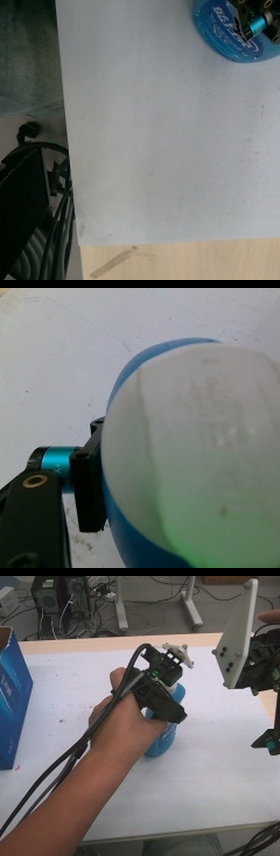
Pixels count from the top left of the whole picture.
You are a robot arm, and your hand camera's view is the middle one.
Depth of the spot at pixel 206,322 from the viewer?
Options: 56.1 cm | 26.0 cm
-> 26.0 cm
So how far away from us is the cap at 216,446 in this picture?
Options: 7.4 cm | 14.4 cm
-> 7.4 cm
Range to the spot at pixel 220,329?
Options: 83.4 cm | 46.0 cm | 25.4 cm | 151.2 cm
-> 25.4 cm
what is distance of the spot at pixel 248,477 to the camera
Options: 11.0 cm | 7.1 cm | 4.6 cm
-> 7.1 cm
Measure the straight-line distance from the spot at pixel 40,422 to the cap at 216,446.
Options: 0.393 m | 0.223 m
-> 0.223 m
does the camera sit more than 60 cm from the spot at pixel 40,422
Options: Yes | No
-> No
